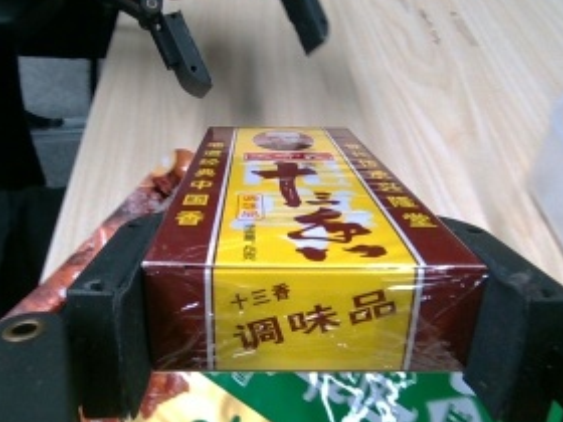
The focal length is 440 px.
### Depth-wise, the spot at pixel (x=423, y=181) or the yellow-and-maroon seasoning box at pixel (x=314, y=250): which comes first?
the yellow-and-maroon seasoning box at pixel (x=314, y=250)

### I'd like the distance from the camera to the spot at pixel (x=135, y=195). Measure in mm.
That's 246 mm.

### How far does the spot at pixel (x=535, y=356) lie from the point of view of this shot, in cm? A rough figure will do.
The spot at pixel (x=535, y=356) sits about 7 cm away.

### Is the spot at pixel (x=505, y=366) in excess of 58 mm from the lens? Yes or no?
yes

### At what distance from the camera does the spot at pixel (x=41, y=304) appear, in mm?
204 mm.

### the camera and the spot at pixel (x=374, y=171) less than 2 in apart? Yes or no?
no

